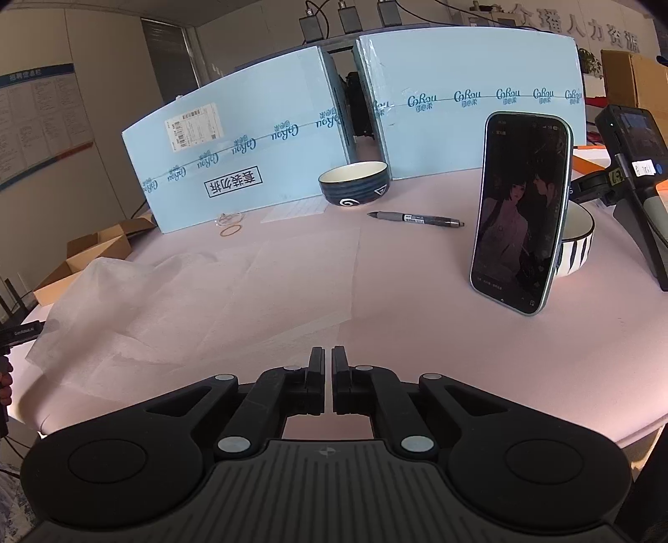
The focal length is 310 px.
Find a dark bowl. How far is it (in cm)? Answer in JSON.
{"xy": [354, 184], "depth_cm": 43.9}
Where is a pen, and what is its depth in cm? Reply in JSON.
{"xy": [418, 218], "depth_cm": 38.1}
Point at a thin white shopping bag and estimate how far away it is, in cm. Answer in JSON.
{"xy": [200, 293], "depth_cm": 38.0}
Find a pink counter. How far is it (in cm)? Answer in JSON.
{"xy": [418, 326], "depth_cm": 23.6}
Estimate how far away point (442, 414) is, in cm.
6.9
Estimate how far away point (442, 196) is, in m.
0.441
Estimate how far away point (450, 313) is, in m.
0.238
